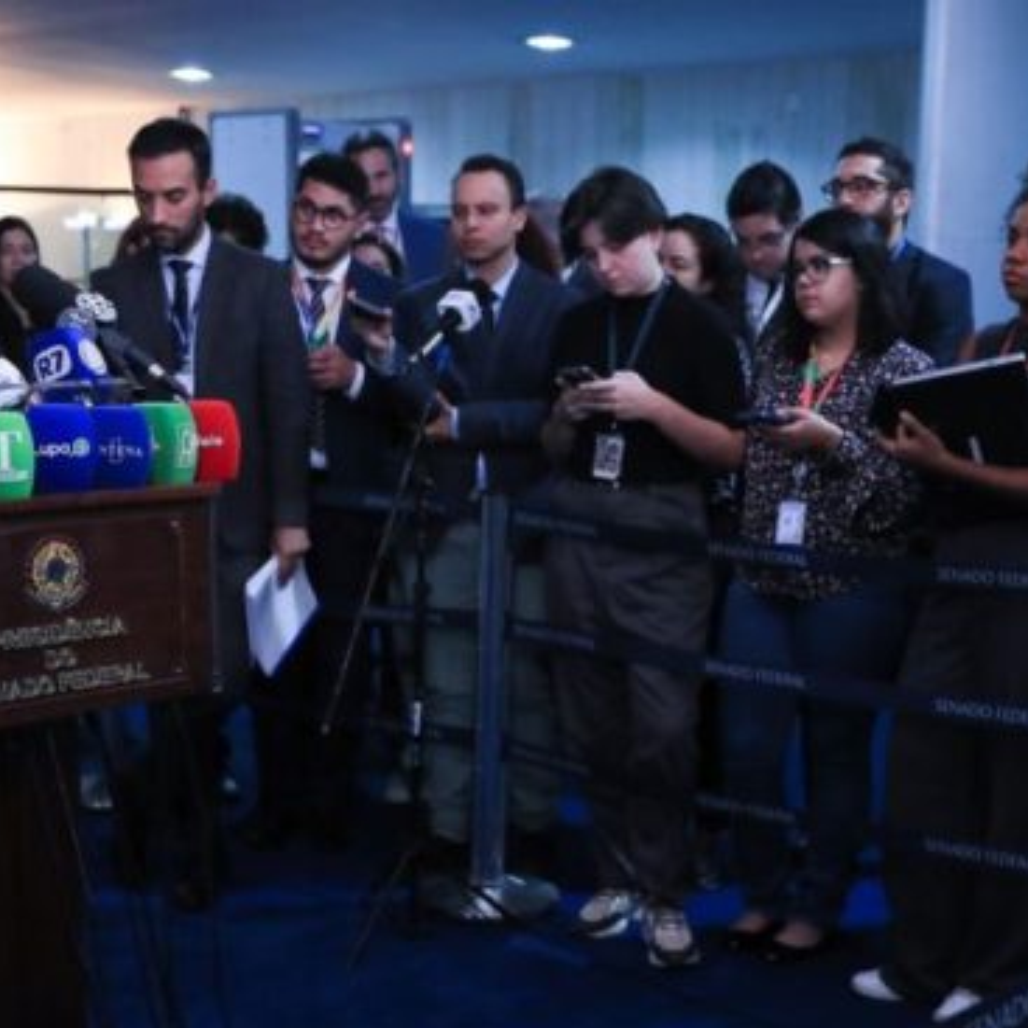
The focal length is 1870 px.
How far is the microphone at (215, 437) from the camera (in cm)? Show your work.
Opposite edges: (212, 398), (220, 487)
Real size parallel to the image plane ≈ 10.9 cm
Apparent size = √((220 - 212)² + (487 - 398)²) = 89 px
Depth = focal length × real size / apparent size = 1870 × 10.9 / 89 = 229.0 cm
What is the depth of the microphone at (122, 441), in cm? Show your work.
Opposite edges: (122, 404), (122, 489)
Real size parallel to the image plane ≈ 9.1 cm
Apparent size = 489 - 404 = 85 px
Depth = focal length × real size / apparent size = 1870 × 9.1 / 85 = 200.2 cm
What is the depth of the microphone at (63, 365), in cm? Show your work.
Opposite edges: (28, 360), (106, 360)
Real size parallel to the image plane ≈ 9.3 cm
Apparent size = 106 - 28 = 78 px
Depth = focal length × real size / apparent size = 1870 × 9.3 / 78 = 223.0 cm
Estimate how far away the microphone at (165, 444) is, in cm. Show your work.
Opposite edges: (166, 401), (178, 487)
Real size parallel to the image plane ≈ 9.6 cm
Apparent size = √((178 - 166)² + (487 - 401)²) = 87 px
Depth = focal length × real size / apparent size = 1870 × 9.6 / 87 = 206.3 cm
